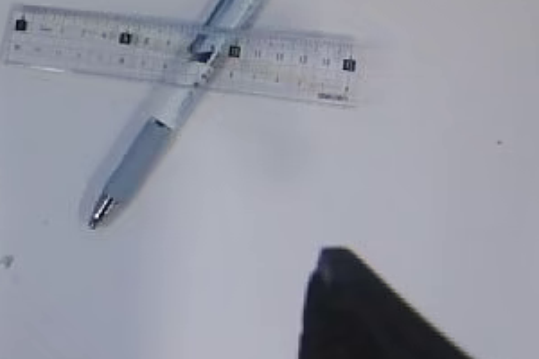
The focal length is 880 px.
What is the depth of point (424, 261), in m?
0.38
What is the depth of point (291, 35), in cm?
40.0
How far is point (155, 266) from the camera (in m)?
0.39
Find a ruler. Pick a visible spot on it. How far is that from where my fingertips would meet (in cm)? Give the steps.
Where the fingertips would meet: at (133, 276), depth ≈ 12.1 cm
Ruler: at (279, 63), depth ≈ 39.4 cm
Ahead = object depth - fingertip depth = 39.4 - 12.1 = 27.3 cm
Right of the fingertips ≈ 6.3 cm
Down from the fingertips ≈ -3.8 cm
Total distance = √(ahead² + right² + down²) = √(27.3² + 6.3² + (-3.8)²) = 28.3 cm
